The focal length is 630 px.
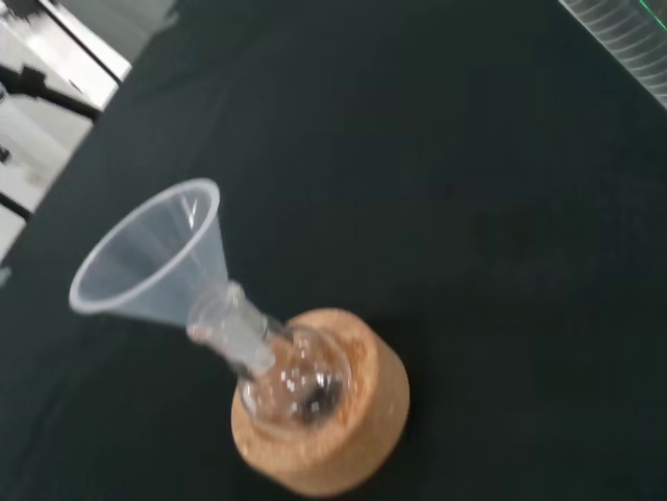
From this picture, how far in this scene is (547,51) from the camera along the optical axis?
379 mm

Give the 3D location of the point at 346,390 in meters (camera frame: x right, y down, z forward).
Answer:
(0.004, 0.059, 0.267)

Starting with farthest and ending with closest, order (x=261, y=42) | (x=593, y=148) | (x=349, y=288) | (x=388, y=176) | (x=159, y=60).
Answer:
(x=159, y=60) > (x=261, y=42) > (x=388, y=176) > (x=349, y=288) > (x=593, y=148)

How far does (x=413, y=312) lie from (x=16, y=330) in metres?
0.389

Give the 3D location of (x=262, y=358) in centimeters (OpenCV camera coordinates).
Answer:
(-3.0, 4.4, 25.9)

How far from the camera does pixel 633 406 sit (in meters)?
0.234

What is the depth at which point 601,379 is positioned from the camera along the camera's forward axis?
0.806 ft

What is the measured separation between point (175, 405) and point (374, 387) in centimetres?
15.7

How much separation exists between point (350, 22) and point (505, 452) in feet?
1.341

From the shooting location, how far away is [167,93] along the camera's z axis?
0.690m

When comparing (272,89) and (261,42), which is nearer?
(272,89)

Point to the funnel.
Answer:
(156, 257)

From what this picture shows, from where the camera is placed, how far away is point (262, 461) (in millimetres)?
272

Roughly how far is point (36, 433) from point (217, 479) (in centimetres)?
18.3

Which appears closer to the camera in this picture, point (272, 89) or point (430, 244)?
point (430, 244)

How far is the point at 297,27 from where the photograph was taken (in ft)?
1.979

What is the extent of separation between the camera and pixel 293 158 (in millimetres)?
468

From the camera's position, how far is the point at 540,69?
37.4 cm
